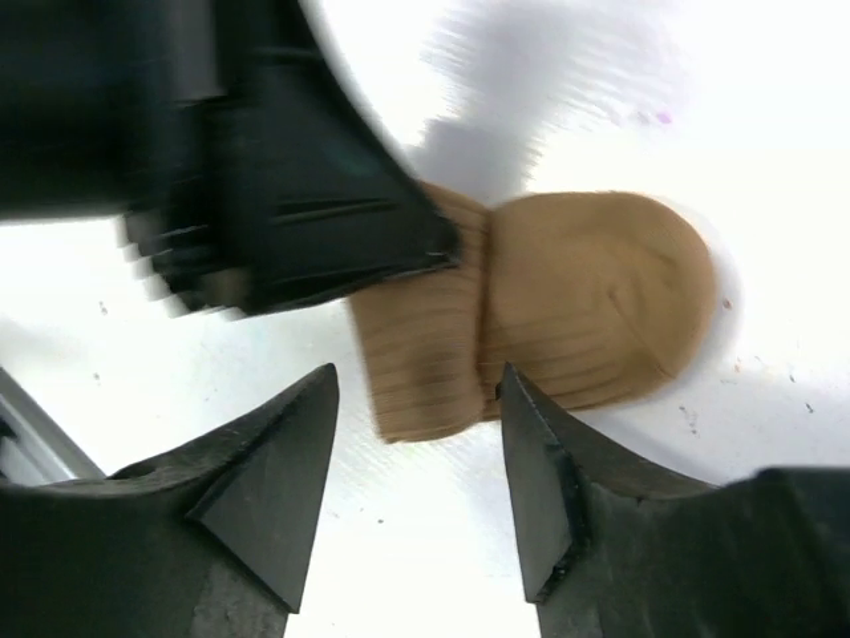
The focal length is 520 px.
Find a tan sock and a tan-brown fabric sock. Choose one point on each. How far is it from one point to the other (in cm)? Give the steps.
Tan sock: at (591, 285), depth ≈ 18.1 cm
Tan-brown fabric sock: at (417, 322), depth ≈ 18.1 cm
Gap in the image plane ≈ 6.2 cm
Depth gap = 18.1 - 18.1 = 0.0 cm
Distance = √(gap in the image plane² + depth gap²) = √(6.2² + 0.0²) = 6.2 cm
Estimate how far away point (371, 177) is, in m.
0.152
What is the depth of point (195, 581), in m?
0.066
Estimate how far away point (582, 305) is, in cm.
18.1
